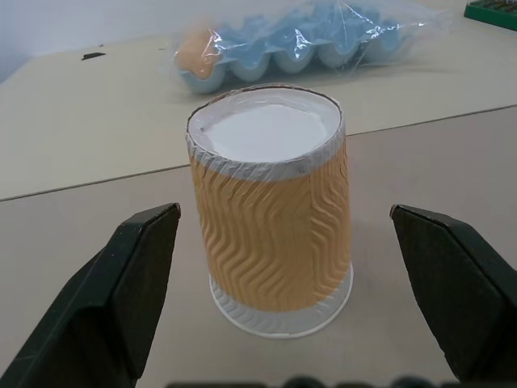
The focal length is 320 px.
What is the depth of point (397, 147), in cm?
22.7
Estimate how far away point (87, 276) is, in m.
0.063
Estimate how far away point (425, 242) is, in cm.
8.3
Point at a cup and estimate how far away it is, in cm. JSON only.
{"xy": [270, 235], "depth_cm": 10.7}
